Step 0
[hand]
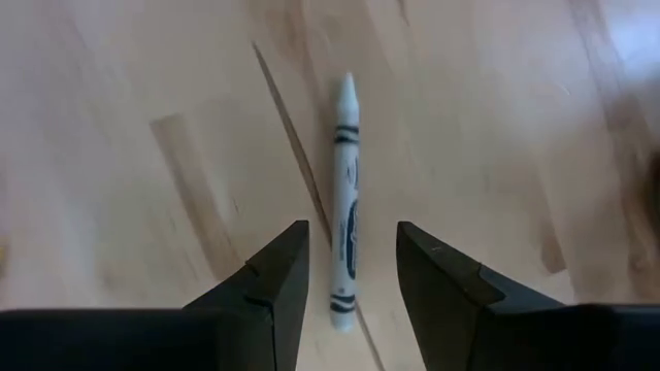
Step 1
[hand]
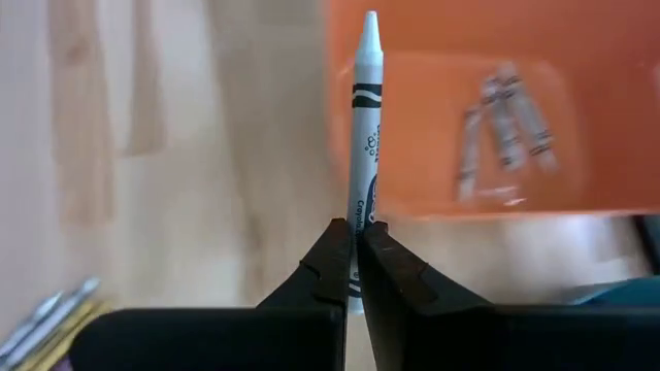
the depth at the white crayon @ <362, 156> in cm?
9.6 cm
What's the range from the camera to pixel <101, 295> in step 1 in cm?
24.7 cm
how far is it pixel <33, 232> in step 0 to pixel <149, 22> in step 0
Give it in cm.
8.2 cm
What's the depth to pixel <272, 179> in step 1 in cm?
28.1 cm
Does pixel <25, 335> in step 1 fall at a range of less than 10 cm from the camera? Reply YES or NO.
NO
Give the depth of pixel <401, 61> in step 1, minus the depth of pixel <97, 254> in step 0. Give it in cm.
19.7 cm
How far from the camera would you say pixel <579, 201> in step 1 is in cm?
29.6 cm
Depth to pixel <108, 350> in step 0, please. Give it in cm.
3.4 cm
